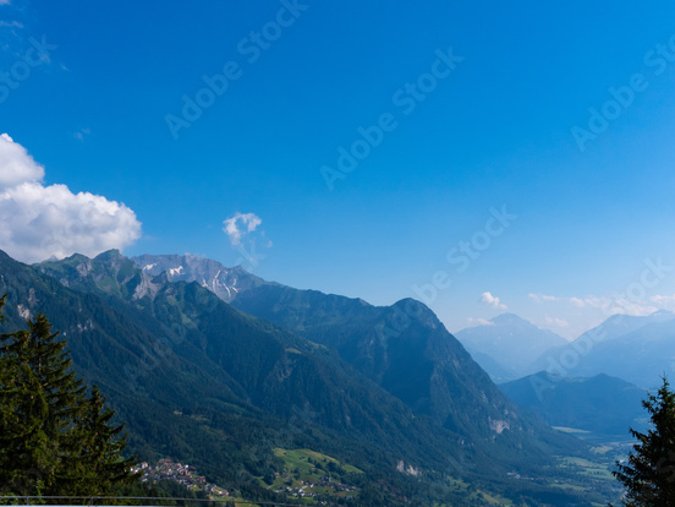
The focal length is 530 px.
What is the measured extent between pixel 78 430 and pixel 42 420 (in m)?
4.97

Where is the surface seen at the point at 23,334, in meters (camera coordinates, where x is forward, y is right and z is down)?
(29.24, -18.19, 4.80)

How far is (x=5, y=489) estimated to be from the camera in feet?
79.7

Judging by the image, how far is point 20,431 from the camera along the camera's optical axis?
984 inches

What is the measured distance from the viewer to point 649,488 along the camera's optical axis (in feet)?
84.2

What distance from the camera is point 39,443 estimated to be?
85.5 ft

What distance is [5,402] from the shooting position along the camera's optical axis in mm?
25343

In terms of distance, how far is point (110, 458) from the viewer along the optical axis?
33295 millimetres

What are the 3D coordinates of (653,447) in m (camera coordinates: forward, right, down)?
(26.79, 15.79, 9.93)

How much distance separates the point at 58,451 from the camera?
29.9 metres

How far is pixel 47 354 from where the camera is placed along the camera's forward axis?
31797 mm

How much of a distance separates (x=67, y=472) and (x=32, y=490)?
2.87 m

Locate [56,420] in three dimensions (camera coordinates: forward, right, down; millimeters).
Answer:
(30791, -17409, 10395)

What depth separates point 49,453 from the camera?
27951 millimetres
